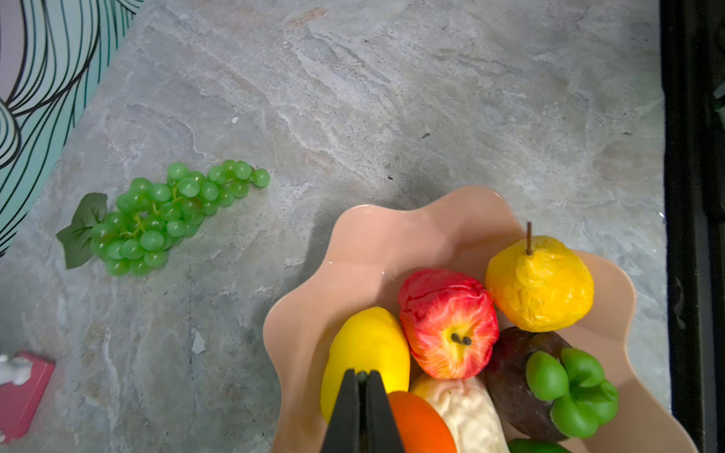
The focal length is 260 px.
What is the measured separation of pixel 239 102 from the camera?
34.0cm

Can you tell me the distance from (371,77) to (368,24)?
0.081 meters

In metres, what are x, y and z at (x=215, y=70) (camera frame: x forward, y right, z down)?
(0.362, -0.203, -0.201)

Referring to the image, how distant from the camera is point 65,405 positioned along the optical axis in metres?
0.261

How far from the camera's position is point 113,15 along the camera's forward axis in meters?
0.417

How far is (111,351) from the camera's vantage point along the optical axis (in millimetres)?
270

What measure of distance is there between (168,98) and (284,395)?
0.390 m

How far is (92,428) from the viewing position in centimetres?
25.1

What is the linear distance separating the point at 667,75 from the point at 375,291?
35.3cm

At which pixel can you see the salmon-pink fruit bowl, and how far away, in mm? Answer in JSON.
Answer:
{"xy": [374, 241], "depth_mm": 216}

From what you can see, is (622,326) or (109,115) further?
(109,115)

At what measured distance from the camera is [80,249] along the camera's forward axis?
0.799 feet

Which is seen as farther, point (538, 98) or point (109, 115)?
point (109, 115)

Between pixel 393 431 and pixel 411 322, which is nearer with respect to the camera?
pixel 393 431

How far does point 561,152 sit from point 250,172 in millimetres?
317

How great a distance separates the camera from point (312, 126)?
1.029ft

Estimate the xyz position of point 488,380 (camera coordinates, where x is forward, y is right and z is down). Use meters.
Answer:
(0.171, 0.082, 0.094)

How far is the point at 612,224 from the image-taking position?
9.38 inches
